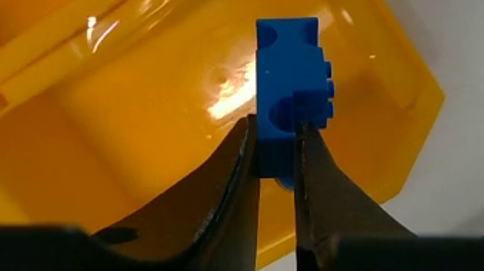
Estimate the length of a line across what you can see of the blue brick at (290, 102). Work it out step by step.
Physical size ≈ 1.9 cm
Endpoints: (257, 102), (331, 102)
Apparent size = 331 − 257 = 74 px
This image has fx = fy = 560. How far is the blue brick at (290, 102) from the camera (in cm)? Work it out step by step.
Depth = focal length × physical size / apparent size = 560 × 1.9 / 74 = 14.4 cm
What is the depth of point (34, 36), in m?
0.197
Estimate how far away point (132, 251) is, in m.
0.066
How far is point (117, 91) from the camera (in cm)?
28.4
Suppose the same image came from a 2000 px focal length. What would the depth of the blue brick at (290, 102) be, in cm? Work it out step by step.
Depth = focal length × physical size / apparent size = 2000 × 1.9 / 74 = 51.4 cm
